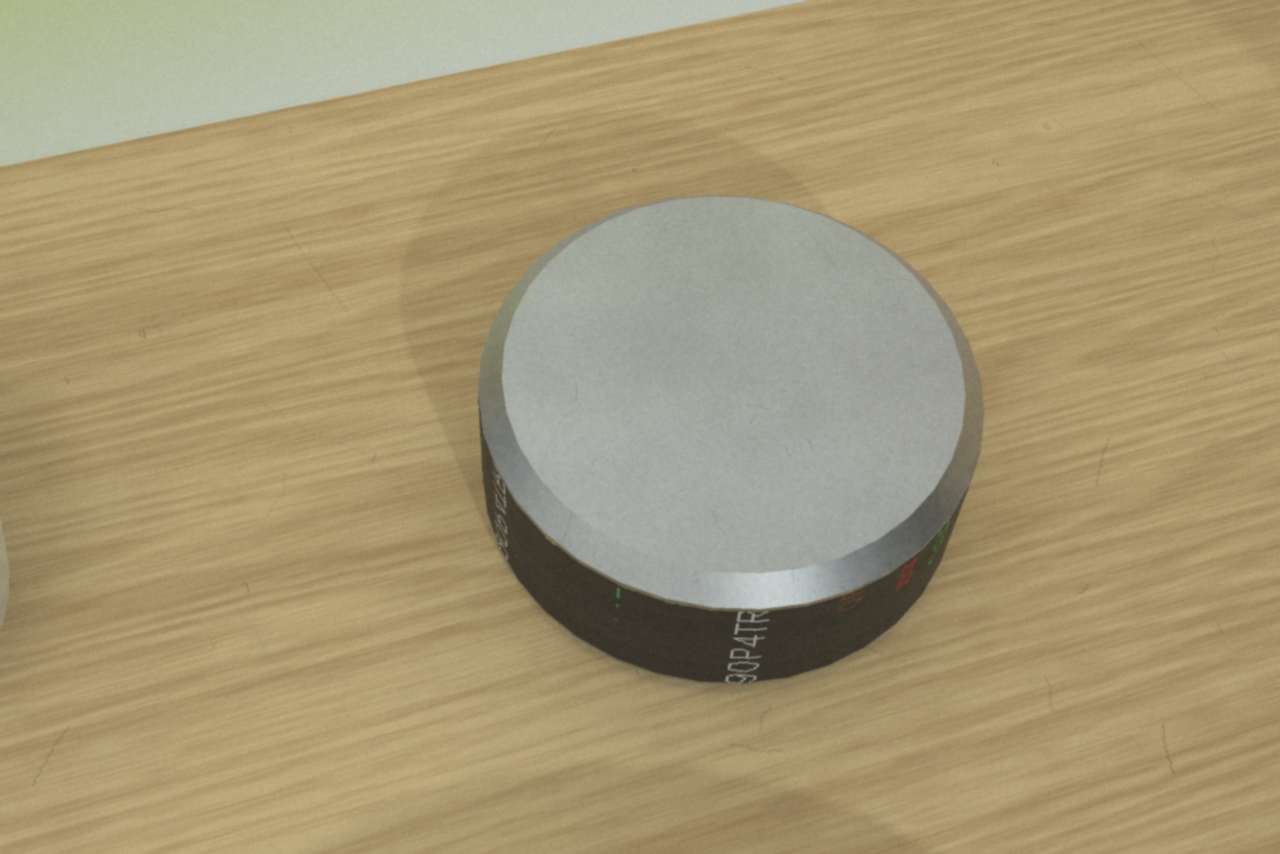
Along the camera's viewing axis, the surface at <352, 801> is 28 cm out.
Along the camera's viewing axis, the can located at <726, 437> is 28 cm out.
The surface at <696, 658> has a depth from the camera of 28 cm.
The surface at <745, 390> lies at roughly 28 cm from the camera.
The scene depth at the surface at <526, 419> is 28 cm.
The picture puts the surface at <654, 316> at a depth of 29 cm.
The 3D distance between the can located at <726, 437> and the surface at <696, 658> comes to 4 cm.
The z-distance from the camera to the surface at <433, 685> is 29 cm.
